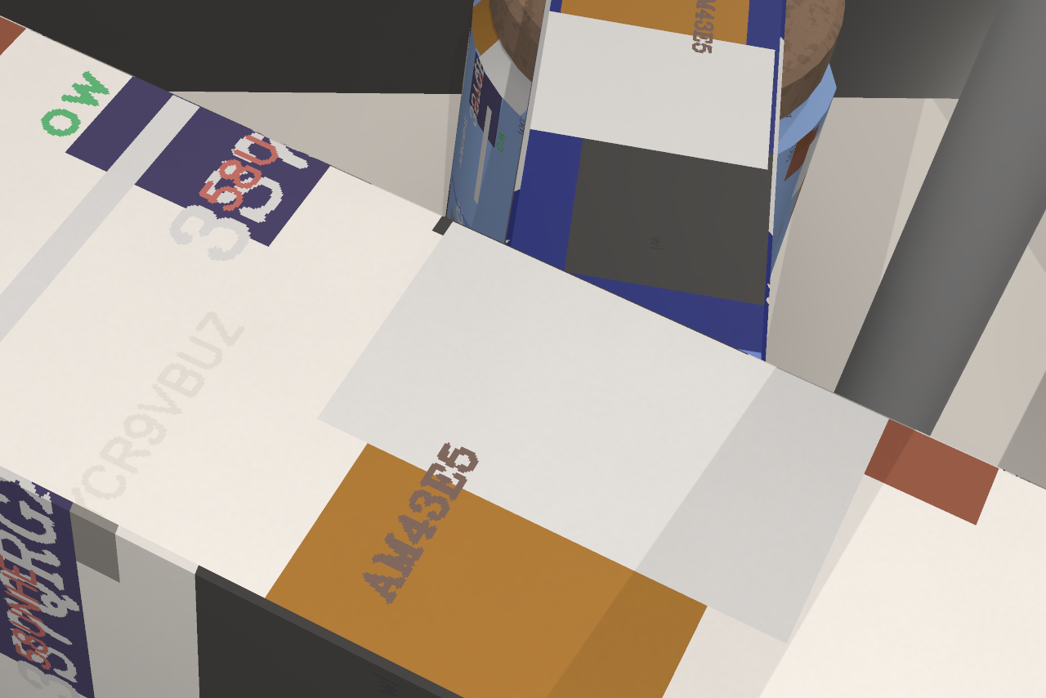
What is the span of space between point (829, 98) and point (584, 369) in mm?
207

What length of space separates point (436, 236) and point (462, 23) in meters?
0.318

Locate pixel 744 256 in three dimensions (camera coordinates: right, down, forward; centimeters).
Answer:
(3.2, -1.3, 28.3)

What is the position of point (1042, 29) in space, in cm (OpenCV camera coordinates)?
(6.5, -4.0, 24.3)

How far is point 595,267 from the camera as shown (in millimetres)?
279

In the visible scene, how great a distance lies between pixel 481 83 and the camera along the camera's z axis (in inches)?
16.70

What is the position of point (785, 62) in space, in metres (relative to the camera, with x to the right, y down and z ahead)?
(0.054, -0.059, 0.404)

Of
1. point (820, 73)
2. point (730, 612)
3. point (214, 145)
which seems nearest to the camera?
point (730, 612)

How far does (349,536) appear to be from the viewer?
0.718ft

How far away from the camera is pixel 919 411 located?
30.7cm

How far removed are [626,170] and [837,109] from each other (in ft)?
0.898

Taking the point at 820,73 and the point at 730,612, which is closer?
the point at 730,612

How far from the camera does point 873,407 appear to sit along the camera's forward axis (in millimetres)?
309

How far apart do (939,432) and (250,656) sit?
297 millimetres

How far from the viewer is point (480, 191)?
1.459ft

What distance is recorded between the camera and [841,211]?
52.8 centimetres

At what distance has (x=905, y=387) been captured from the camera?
30.2 cm

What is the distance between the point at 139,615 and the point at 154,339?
3.3cm

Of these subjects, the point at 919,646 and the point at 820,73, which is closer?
the point at 919,646

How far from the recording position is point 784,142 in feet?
1.366

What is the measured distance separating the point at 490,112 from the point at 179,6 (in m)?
0.157

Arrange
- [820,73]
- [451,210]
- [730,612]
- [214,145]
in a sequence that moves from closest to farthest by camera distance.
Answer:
[730,612], [214,145], [820,73], [451,210]
